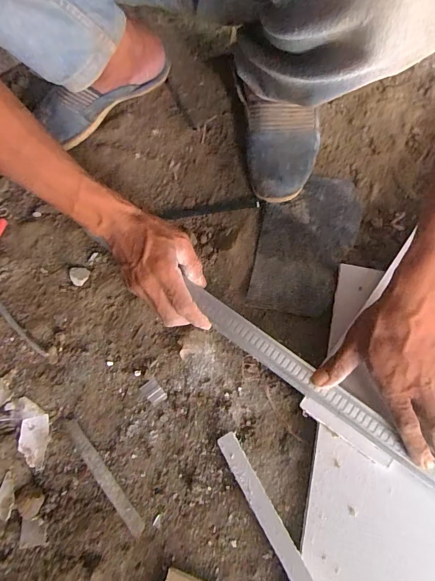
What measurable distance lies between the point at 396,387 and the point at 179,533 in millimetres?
255

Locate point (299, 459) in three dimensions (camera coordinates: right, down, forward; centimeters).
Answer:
(8.6, 17.6, 38.5)

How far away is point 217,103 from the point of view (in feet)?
1.84

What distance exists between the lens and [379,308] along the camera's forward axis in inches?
12.84

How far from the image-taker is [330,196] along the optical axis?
49.8 centimetres

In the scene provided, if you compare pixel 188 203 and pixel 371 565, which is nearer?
pixel 371 565

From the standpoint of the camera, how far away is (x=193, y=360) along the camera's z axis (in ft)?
1.43

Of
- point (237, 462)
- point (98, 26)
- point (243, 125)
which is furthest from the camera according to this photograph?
point (243, 125)

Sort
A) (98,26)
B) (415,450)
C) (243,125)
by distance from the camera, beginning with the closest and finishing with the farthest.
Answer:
(415,450)
(98,26)
(243,125)

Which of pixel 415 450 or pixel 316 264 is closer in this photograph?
pixel 415 450

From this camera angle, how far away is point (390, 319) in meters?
0.32

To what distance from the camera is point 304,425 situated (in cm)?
39.7

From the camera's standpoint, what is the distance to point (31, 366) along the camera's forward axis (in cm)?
43.9

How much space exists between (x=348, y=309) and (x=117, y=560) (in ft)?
1.16

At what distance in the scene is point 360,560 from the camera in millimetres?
347

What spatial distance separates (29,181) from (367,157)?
43.9cm

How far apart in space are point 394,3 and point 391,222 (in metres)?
0.36

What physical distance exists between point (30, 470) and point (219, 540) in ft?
0.72

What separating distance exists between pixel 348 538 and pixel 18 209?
1.840 ft

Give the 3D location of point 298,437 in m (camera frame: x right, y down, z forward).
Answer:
(0.086, 0.156, 0.392)

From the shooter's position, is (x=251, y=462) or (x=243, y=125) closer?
(x=251, y=462)

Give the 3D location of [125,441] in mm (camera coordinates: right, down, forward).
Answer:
(-100, 166, 405)

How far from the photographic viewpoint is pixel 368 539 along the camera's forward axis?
13.87 inches
